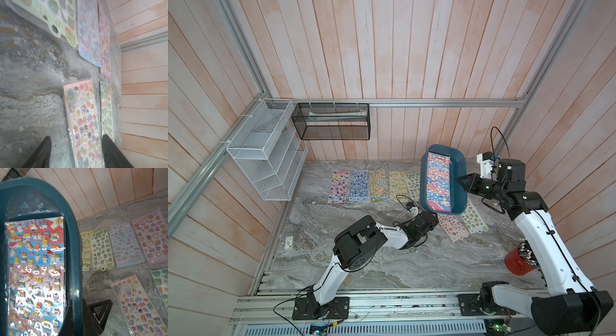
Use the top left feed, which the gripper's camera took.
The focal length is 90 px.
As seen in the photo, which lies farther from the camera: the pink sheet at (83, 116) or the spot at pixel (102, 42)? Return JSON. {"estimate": "spot at pixel (102, 42)"}
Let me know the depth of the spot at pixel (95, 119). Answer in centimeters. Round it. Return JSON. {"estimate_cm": 20}
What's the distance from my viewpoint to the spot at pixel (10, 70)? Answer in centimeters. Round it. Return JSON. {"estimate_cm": 7}
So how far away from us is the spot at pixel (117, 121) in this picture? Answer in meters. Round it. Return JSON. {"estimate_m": 0.38}
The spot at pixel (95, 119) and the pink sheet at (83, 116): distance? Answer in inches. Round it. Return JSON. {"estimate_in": 2}
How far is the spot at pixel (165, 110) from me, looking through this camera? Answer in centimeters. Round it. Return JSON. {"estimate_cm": 43}
